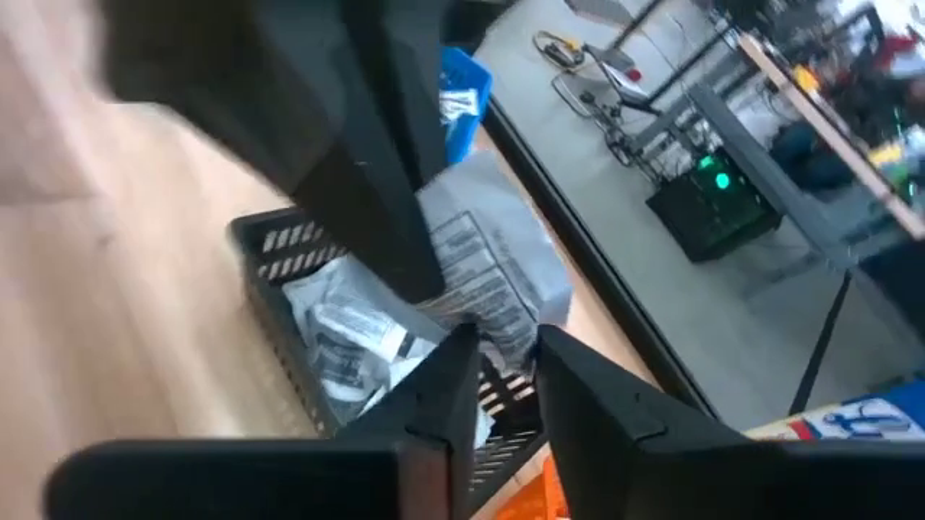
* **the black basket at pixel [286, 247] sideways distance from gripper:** 97 mm to the left.
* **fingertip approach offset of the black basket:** 121 mm.
